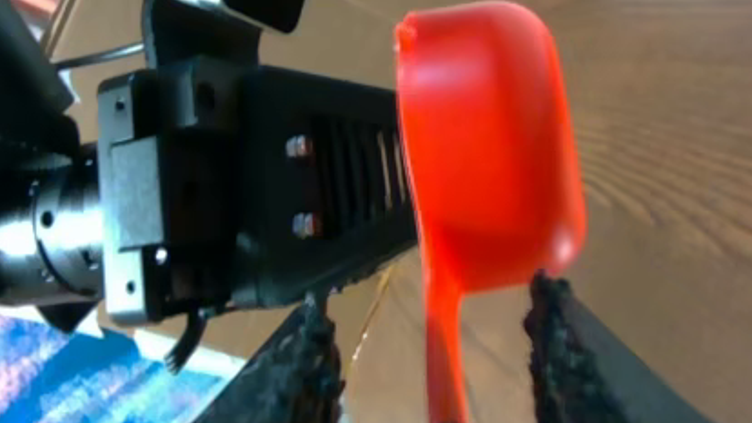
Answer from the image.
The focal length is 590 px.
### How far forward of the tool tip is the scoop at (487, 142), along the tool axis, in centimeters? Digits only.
2.5

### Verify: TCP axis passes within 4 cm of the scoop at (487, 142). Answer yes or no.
yes

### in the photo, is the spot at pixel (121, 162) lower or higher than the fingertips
higher

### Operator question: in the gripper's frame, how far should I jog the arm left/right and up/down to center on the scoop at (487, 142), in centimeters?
1.4 right / 2.4 up

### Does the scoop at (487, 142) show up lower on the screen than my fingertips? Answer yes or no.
no

